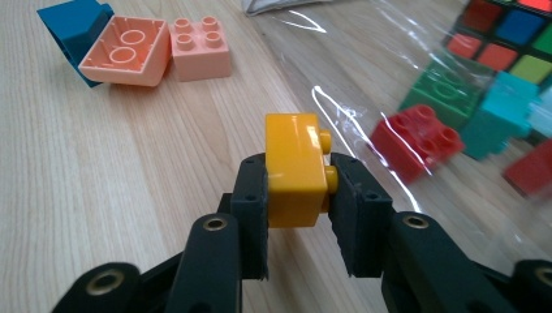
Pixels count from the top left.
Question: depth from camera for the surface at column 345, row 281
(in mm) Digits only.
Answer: 118

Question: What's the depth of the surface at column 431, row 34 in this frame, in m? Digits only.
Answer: 0.221

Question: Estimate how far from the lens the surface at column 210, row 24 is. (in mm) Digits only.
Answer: 168

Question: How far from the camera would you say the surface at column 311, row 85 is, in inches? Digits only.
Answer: 7.1

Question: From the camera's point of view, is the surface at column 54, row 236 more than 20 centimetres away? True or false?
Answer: False

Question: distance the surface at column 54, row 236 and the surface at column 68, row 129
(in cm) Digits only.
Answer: 5.8

